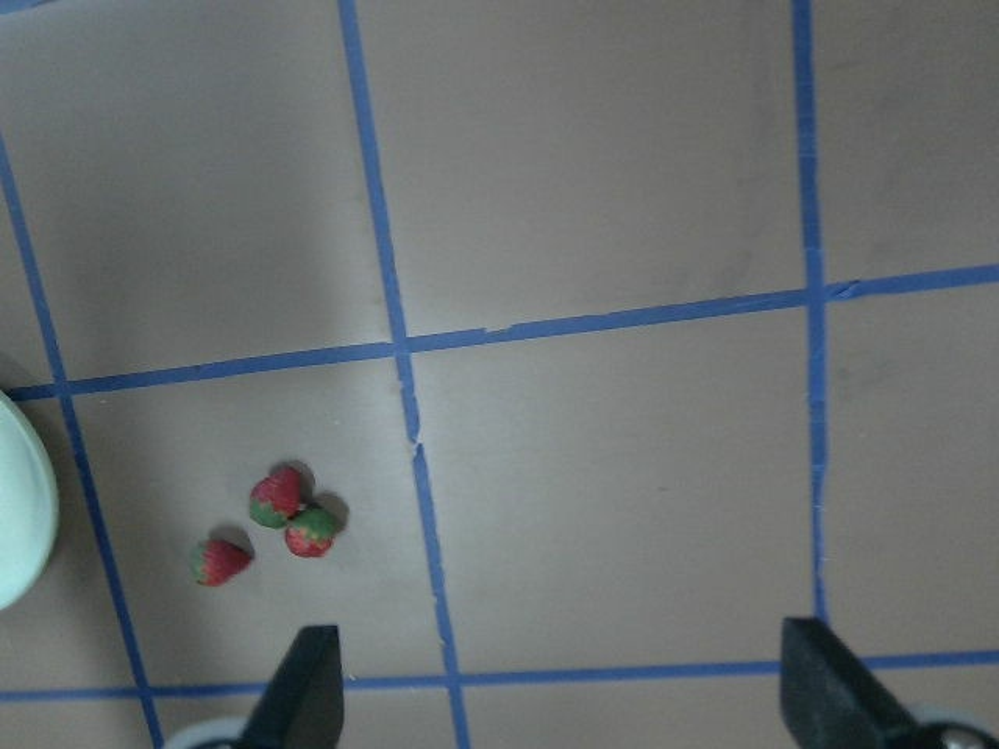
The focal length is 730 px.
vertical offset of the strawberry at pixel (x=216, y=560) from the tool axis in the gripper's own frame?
Down 94 millimetres
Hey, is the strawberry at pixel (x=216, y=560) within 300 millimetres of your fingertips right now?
No
